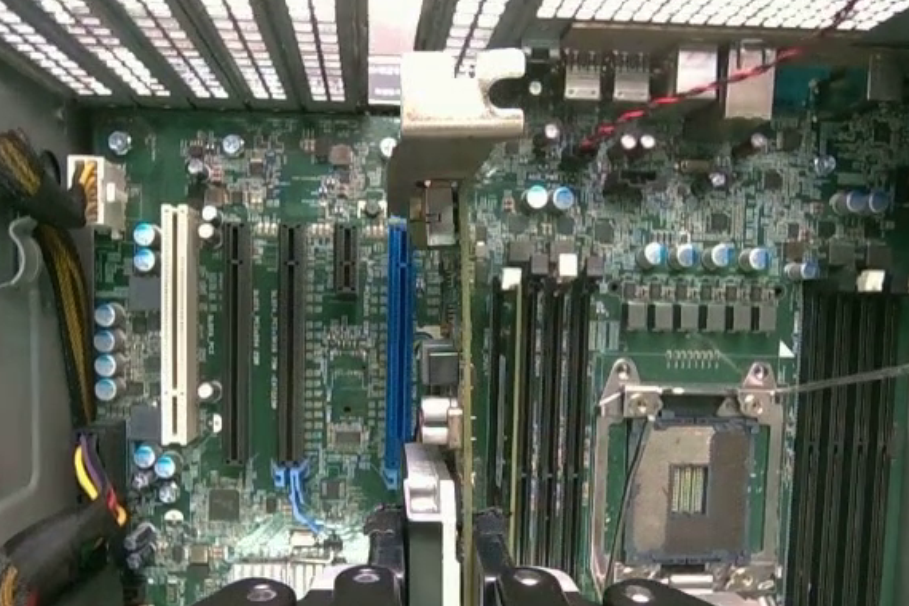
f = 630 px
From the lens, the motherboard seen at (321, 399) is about 24.0 cm away.
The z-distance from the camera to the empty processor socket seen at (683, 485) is 24.7 cm.
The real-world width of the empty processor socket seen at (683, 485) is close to 4.6 cm.
